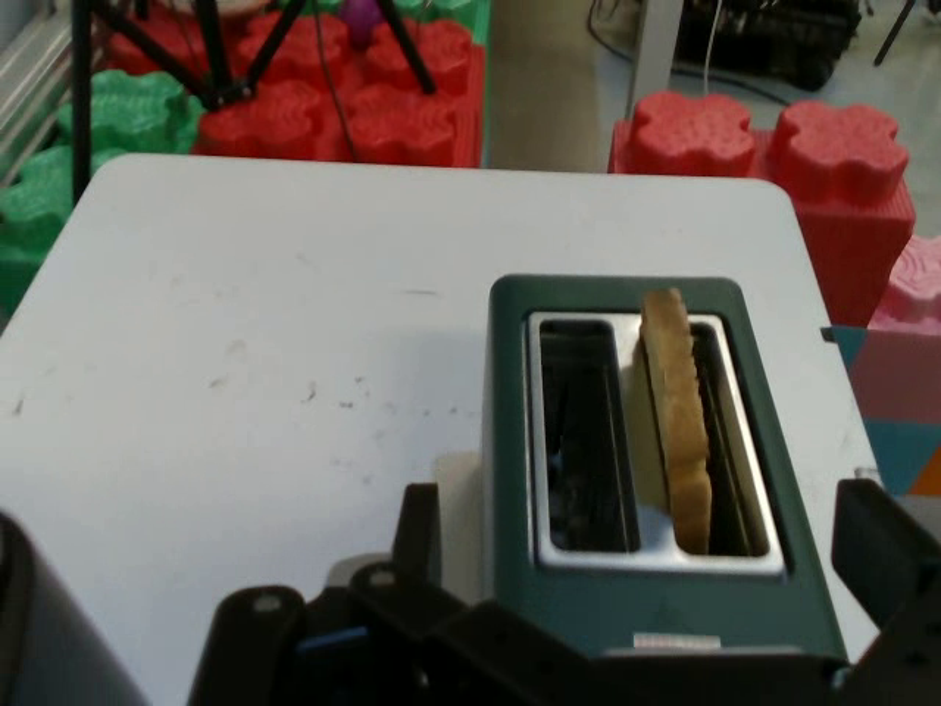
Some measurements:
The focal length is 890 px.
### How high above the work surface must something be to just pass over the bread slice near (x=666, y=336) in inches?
8.3

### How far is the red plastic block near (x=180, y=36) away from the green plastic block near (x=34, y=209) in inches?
14.2

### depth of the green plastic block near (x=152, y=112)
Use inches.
37.5

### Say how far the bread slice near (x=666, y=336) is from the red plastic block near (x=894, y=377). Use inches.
32.1

